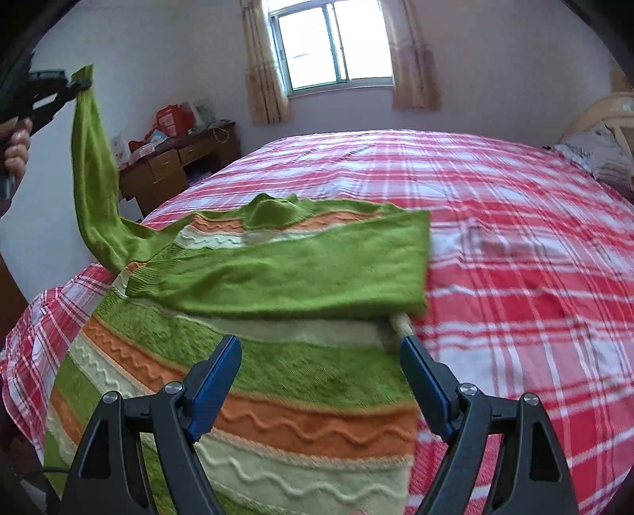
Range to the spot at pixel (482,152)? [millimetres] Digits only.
538

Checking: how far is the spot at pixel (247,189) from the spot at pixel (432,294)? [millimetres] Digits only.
423

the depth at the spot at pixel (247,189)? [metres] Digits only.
0.47

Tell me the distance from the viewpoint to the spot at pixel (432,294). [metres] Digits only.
0.18

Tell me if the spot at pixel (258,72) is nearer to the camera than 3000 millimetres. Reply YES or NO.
YES

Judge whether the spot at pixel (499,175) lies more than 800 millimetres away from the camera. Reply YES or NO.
NO

